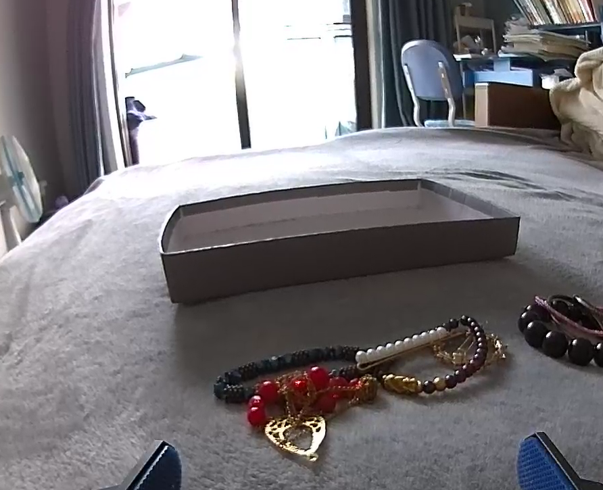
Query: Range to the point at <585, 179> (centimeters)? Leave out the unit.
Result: 79
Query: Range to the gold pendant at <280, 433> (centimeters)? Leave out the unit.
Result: 15
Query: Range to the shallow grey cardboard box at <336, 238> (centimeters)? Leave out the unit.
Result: 29
